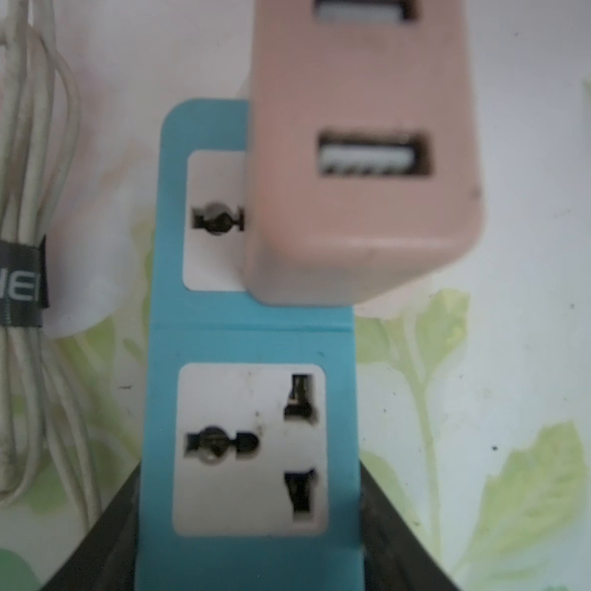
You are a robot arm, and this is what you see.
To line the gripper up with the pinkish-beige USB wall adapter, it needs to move 1.1 cm right.
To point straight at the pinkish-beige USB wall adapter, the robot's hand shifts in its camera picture up.
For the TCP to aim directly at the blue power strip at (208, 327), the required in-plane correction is 1.0 cm left and 4.5 cm up.
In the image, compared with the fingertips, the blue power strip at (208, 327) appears higher.
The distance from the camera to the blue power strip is 7.7 cm.
